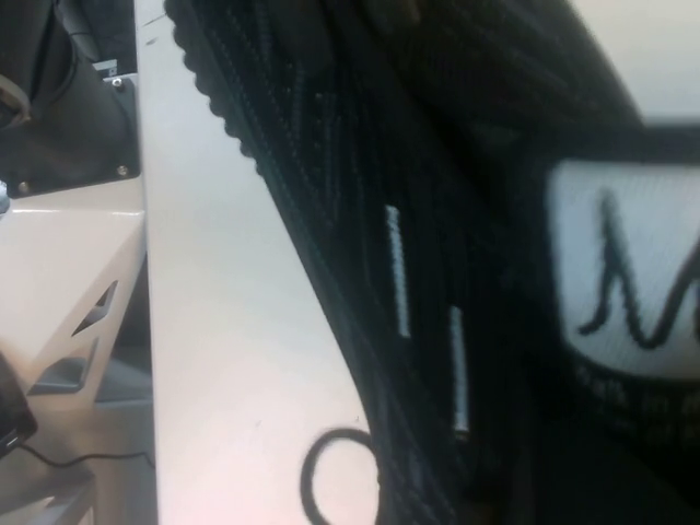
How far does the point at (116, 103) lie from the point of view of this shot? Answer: 46.2 centimeters
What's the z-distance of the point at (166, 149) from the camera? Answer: 46.9 centimeters
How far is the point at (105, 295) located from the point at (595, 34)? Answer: 37.9 centimeters
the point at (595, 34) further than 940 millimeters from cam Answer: no
